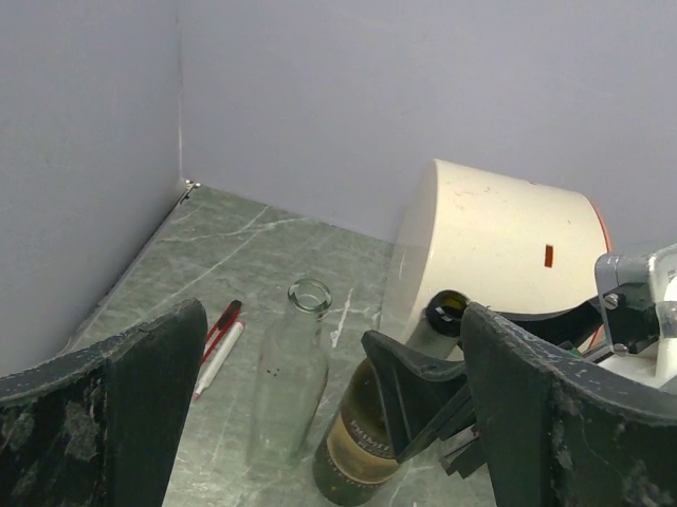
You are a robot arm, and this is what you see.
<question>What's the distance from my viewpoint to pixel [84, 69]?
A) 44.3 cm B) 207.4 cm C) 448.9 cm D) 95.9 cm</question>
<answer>A</answer>
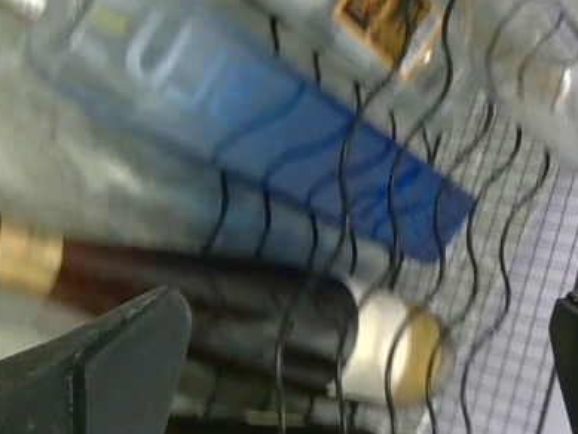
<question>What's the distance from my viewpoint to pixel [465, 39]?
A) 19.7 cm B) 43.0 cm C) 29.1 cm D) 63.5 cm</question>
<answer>C</answer>
